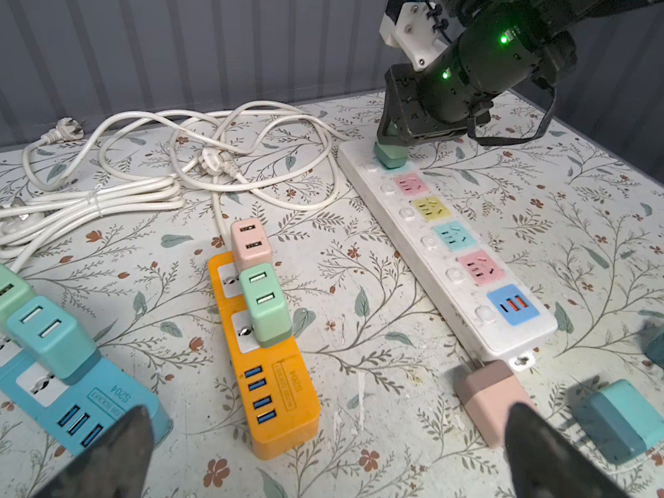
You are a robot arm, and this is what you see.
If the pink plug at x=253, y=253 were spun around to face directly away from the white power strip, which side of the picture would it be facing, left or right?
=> Left
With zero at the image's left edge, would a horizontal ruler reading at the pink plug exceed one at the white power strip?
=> No
